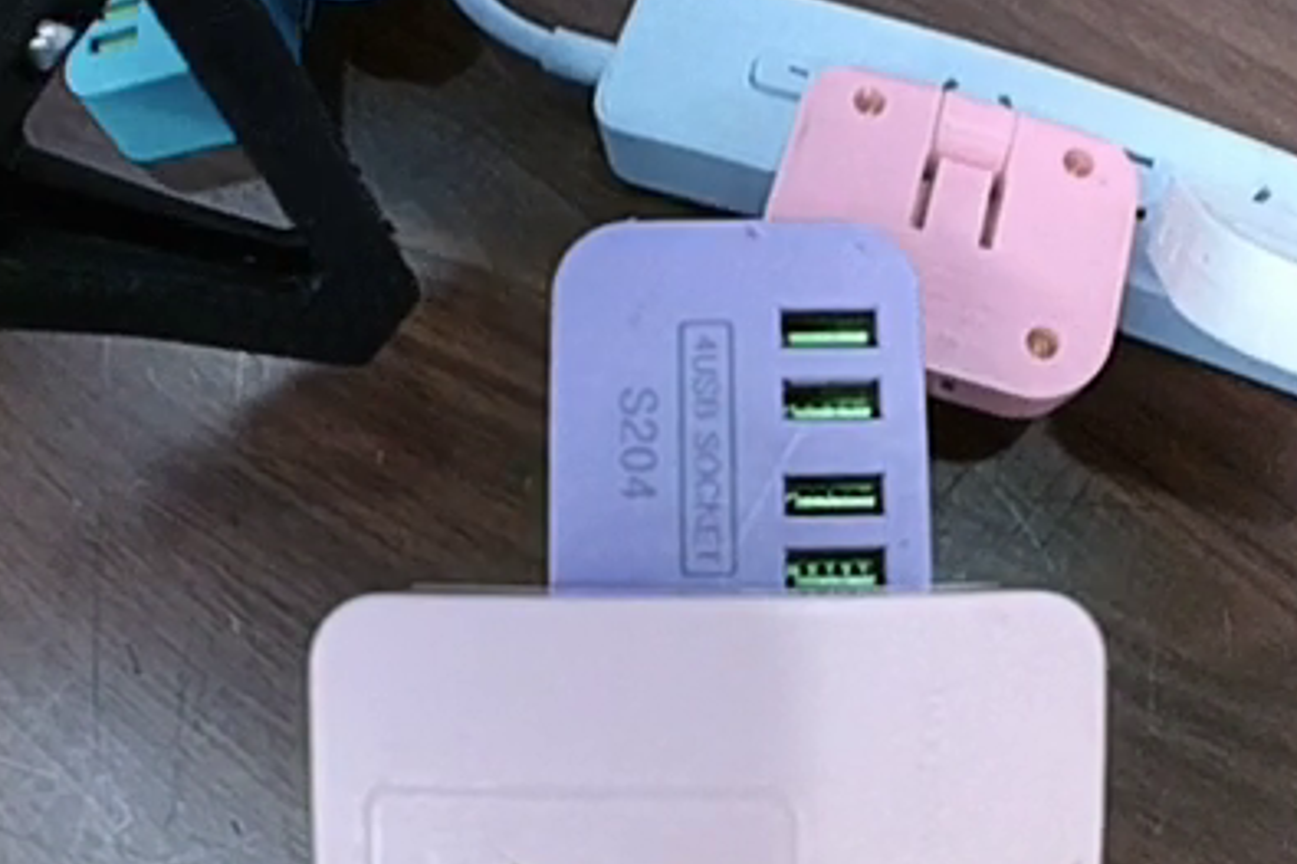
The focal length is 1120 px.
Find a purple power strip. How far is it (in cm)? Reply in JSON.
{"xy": [740, 386], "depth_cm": 13.9}
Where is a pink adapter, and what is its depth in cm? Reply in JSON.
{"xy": [1009, 211], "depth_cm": 18.8}
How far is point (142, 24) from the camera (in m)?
0.222
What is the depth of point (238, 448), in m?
0.228
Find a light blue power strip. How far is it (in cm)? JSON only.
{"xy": [126, 67], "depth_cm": 21.9}
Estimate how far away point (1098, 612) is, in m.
0.212
